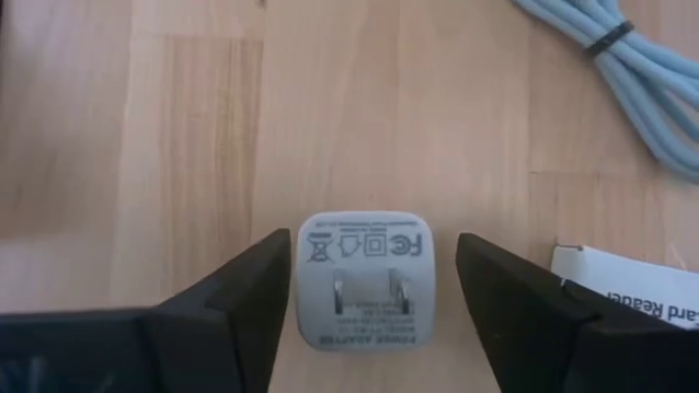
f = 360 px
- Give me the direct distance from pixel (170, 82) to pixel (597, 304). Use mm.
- 135 millimetres.
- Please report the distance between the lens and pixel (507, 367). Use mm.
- 80 millimetres.
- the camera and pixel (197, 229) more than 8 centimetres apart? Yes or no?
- Yes.
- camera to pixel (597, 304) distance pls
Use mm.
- 66 millimetres.
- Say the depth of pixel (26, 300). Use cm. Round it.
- 12 centimetres.
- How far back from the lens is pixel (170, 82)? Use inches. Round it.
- 5 inches.
